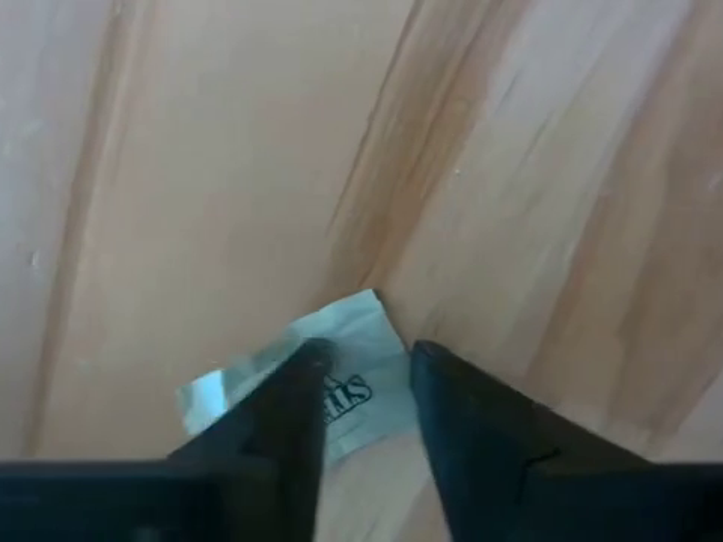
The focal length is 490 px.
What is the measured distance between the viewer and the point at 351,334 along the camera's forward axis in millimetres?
104

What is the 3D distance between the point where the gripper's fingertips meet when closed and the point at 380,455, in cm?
2.3

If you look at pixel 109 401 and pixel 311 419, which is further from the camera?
pixel 109 401

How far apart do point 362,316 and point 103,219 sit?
6.0 centimetres

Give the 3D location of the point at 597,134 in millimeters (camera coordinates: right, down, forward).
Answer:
(42, -24, 89)

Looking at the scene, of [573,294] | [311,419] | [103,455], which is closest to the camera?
[311,419]

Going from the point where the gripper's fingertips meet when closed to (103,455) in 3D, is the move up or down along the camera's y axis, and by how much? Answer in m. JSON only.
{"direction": "down", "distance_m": 0.028}

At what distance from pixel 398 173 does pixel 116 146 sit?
5.8 cm

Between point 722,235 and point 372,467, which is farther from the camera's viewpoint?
point 372,467

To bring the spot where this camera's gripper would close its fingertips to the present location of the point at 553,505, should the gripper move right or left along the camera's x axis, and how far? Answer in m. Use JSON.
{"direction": "right", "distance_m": 0.019}

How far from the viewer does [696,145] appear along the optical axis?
8.9 cm

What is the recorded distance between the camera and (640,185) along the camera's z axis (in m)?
0.091

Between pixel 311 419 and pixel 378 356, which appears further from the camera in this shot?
pixel 378 356

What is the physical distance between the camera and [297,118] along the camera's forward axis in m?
0.092

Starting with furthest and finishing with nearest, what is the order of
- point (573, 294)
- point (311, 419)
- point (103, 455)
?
point (103, 455) > point (573, 294) > point (311, 419)

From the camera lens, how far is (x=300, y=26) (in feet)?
0.287

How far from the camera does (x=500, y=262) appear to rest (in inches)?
3.85

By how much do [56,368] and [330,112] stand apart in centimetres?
9.1

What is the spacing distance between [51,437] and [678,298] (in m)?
0.149

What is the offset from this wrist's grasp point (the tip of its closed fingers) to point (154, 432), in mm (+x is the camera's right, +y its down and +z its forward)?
(-54, 21, 8)

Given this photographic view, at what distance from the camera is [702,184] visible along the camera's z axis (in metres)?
0.091

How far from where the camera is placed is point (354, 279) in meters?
0.101

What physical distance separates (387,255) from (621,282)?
4.5cm

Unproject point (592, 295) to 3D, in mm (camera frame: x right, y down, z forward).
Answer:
(45, 5, 98)

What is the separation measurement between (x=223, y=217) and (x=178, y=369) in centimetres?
3.9

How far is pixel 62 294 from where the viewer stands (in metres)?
0.108

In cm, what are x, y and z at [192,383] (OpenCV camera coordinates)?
(-4.0, 2.6, 11.2)
